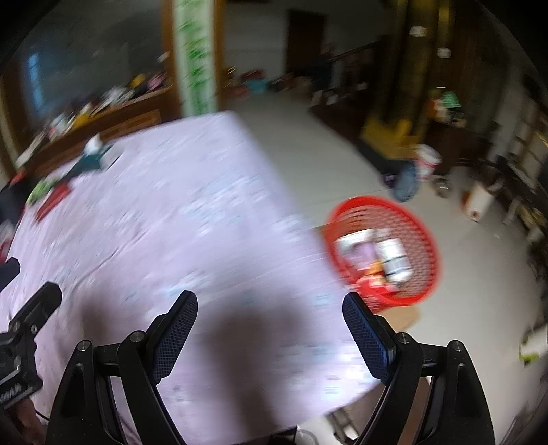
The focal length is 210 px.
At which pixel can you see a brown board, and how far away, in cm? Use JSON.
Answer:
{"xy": [400, 317], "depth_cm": 39.0}

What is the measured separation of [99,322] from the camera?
0.218 m

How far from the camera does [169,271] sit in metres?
0.283

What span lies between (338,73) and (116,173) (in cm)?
317.6

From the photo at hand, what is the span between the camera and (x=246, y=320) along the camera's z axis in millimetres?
242

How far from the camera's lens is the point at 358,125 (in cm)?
217.3

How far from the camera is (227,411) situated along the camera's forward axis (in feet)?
0.547

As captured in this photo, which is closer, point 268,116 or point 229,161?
point 229,161

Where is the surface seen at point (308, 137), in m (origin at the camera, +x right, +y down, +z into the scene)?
(0.444, -1.152, 2.222)

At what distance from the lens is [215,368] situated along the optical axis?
202 millimetres

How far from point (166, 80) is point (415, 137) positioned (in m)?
2.130

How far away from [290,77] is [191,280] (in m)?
4.815

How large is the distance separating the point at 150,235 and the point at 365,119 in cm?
269.5

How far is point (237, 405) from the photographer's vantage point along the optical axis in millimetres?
172

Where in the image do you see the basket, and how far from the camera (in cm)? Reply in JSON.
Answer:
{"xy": [410, 219], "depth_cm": 33.3}

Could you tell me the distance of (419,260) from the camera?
31.5 cm

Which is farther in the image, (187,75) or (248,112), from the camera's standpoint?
(248,112)

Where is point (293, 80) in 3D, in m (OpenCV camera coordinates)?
(0.494, -3.266, 3.508)

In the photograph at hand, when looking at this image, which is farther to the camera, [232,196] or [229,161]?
[229,161]
